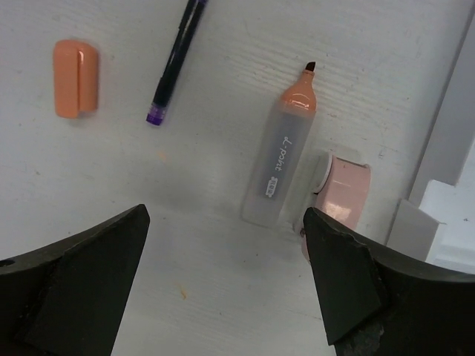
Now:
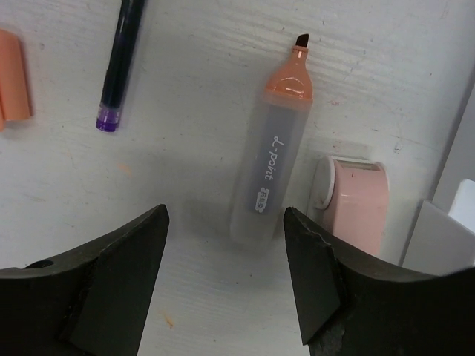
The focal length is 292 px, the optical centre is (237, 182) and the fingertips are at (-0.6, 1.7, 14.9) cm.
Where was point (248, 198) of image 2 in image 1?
[260, 185]
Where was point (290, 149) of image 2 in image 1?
[296, 147]
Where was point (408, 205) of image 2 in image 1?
[390, 202]
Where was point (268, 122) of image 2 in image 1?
[281, 125]
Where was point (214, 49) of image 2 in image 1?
[243, 68]
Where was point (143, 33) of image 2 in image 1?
[191, 52]
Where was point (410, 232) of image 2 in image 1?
[391, 224]
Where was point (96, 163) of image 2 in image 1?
[141, 150]
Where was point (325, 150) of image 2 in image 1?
[324, 152]
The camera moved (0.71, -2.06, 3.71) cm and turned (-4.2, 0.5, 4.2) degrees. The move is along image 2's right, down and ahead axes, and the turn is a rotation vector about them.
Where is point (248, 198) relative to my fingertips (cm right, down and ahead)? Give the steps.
Match in image 1: (260, 185)
Lens distortion: small
With the camera's turn undone = (260, 185) rotated by (4.2, -0.5, -4.2) degrees = (257, 162)
Shift in y = 162 - 198 = -36 px
Pixels from centre = 162 - 182 = -20 px
Depth = (focal length * move down - pixels from centre * move ahead) / shift = (292 * (-2.06) - (-20) * 3.71) / (-36) = (-601.52 - (-74.2)) / (-36) = -527.32 / (-36) = 14.6 cm
Right of the camera = (x - centre x) * depth / focal length = (248 - 237) * 14.6 / 292 = 0.5 cm
Down from the camera = (y - centre y) * depth / focal length = (198 - 182) * 14.6 / 292 = 0.8 cm
From the fingertips = (right, down, depth) - fingertips = (0.5, 0.8, 14.6) - (-0.6, 1.7, 14.9) = (1.1, -0.9, -0.3) cm
Between the fingers? yes
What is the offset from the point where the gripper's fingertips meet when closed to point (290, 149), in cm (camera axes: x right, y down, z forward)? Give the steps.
Match in image 1: (296, 147)
Lens distortion: small
With the camera's turn undone = (296, 147) rotated by (4.2, -0.5, -4.2) degrees = (291, 121)
Shift in y = 121 - 149 = -28 px
Pixels from centre = 121 - 182 = -61 px
Depth = (focal length * move down - pixels from centre * move ahead) / shift = (292 * (-2.06) - (-61) * 3.71) / (-28) = (-601.52 - (-226.31)) / (-28) = -375.21 / (-28) = 13.4 cm
Right of the camera = (x - centre x) * depth / focal length = (290 - 237) * 13.4 / 292 = 2.4 cm
Down from the camera = (y - centre y) * depth / focal length = (149 - 182) * 13.4 / 292 = -1.5 cm
From the fingertips = (right, down, depth) - fingertips = (2.4, -1.5, 13.4) - (-0.6, 1.7, 14.9) = (3.0, -3.2, -1.5) cm
Between the fingers? no
